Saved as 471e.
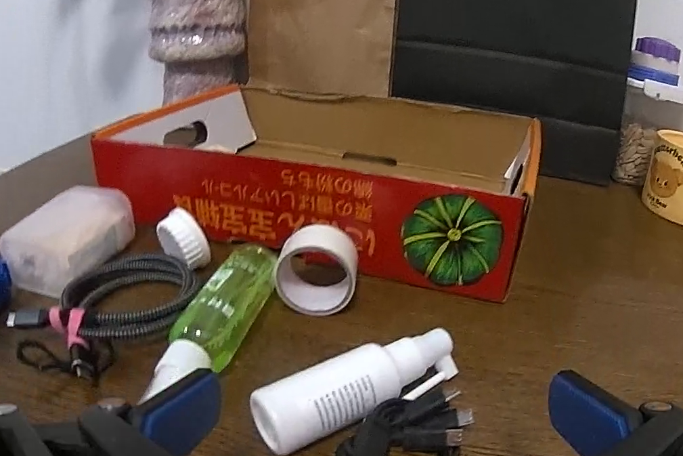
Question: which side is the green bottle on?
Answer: left

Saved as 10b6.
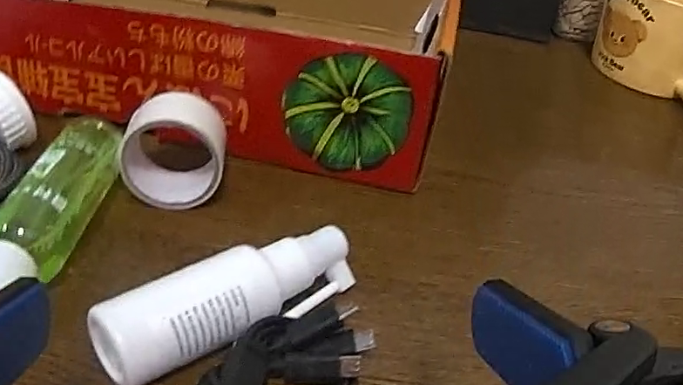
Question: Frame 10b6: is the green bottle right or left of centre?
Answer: left

